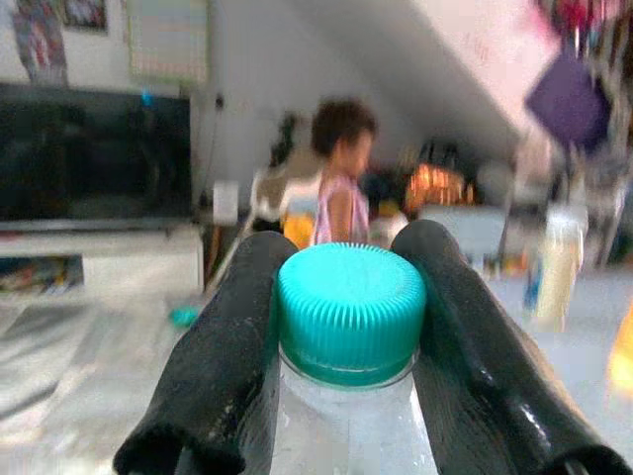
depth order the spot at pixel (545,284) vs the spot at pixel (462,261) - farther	The spot at pixel (545,284).
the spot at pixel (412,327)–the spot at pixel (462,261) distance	0.8 in.
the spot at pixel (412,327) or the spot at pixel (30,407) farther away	The spot at pixel (30,407).
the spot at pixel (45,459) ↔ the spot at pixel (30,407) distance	8.5 in.
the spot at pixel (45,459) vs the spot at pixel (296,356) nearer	The spot at pixel (296,356).
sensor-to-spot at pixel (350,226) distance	43.9 in.
